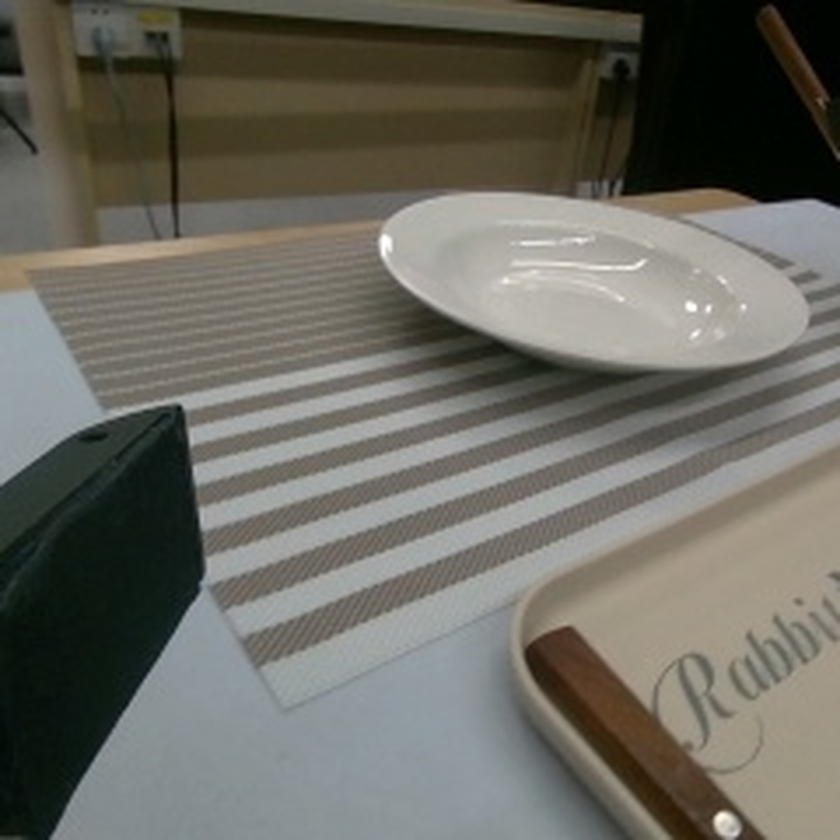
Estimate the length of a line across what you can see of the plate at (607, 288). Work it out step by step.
Physical size ≈ 20.3 cm
Edge pixels: (383, 259), (807, 312)
Size in the image = sqrt((807 - 383)^2 + (312 - 259)^2) = 427 px
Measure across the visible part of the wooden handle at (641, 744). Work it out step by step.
Physical size ≈ 1.5 cm
Edge pixels: (612, 771), (659, 729)
Size in the image = sqrt((659 - 612)^2 + (771 - 729)^2) = 63 px
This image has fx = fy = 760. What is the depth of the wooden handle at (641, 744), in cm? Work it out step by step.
Depth = focal length * physical size / size in the image = 760 * 1.5 / 63 = 18.1 cm
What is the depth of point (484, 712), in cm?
19.4
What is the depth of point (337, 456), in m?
0.28
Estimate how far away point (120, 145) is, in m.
1.39
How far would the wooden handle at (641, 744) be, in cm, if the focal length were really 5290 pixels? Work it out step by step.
Depth = focal length * physical size / size in the image = 5290 * 1.5 / 63 = 126.0 cm
